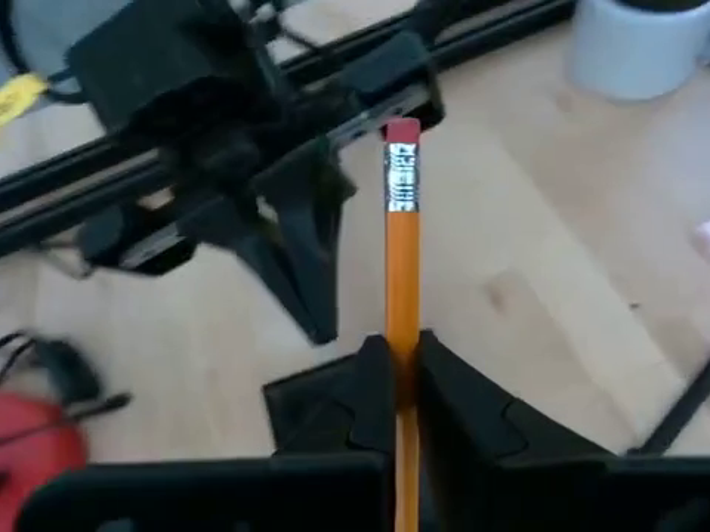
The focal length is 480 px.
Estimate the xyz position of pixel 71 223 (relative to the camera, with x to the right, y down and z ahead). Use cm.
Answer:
(-24.4, -3.6, 41.2)

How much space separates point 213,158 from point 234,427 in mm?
186

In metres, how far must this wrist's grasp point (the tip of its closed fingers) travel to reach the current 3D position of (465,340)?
0.212

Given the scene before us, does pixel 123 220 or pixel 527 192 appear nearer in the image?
pixel 123 220

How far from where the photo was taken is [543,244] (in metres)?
0.334

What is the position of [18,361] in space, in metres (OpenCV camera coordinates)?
(-0.249, 0.071, 0.353)

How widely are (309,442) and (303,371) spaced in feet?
0.844

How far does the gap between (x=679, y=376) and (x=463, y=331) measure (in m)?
0.128

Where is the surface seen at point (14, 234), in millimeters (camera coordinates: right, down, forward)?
(-288, -27, 403)

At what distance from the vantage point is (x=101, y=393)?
335mm

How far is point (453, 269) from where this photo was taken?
0.336 meters

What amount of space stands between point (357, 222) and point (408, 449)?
0.925 feet

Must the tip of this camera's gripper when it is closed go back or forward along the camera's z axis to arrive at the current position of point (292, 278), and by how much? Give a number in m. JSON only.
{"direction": "forward", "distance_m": 0.091}

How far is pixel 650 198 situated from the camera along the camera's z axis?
33.6 cm

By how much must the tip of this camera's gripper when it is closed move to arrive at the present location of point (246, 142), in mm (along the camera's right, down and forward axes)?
(-56, -71, 90)

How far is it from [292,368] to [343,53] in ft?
0.930

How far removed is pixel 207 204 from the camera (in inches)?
7.84

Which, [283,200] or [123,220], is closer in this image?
[283,200]

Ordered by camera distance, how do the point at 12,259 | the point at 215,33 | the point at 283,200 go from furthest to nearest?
the point at 12,259, the point at 283,200, the point at 215,33

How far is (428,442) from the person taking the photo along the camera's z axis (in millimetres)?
88

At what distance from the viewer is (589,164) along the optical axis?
35.8 cm

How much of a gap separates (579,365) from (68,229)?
0.416 meters

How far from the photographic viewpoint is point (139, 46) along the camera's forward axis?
0.516 feet

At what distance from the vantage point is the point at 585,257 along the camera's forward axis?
323mm

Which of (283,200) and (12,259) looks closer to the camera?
(283,200)

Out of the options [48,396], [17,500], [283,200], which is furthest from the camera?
[48,396]

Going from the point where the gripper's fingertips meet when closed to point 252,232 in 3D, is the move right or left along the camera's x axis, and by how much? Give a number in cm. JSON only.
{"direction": "left", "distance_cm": 5.4}
